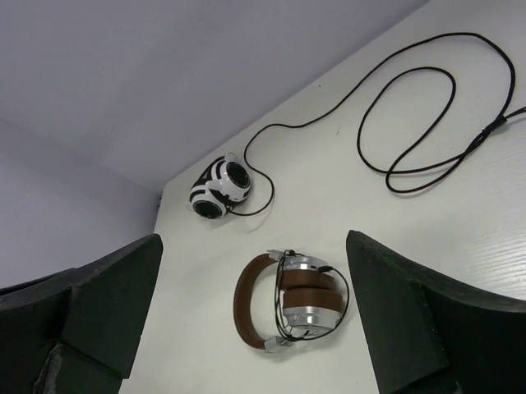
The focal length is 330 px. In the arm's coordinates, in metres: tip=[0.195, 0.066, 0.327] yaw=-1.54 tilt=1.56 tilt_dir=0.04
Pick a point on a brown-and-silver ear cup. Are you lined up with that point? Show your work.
Brown-and-silver ear cup: at (311, 309)
Spot straight below the gripper: (473, 357)
Gap right in the image ≈ -0.146 m
Gap up in the image ≈ 0.069 m
Image right, in the arm's axes = (cos(yaw), sin(yaw)) = (cos(-1.54), sin(-1.54)) = (0.031, -1.000)
Image up, in the arm's axes = (-sin(yaw), cos(yaw)) = (1.000, 0.031)
Move = gap right × image right + gap up × image up = -0.146 × (0.031, -1.000) + 0.069 × (1.000, 0.031) = (0.064, 0.148) m
Goal = tip + move = (0.195, 0.066) + (0.064, 0.148) = (0.259, 0.214) m
Length of the move = √(0.064² + 0.148²) = 0.161 m
Lined up (within 0.02 m)? 0.161 ≥ 0.02, so no
